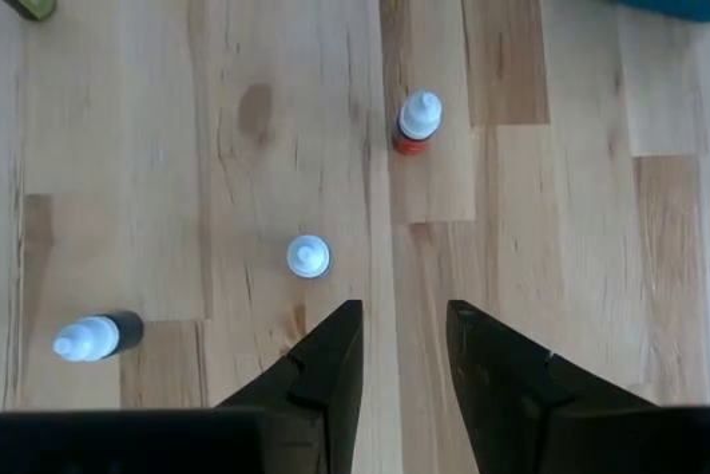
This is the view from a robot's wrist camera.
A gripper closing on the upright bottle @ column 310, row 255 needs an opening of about eighteen millimetres.
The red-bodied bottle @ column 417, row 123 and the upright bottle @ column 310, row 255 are seventy-two millimetres apart.
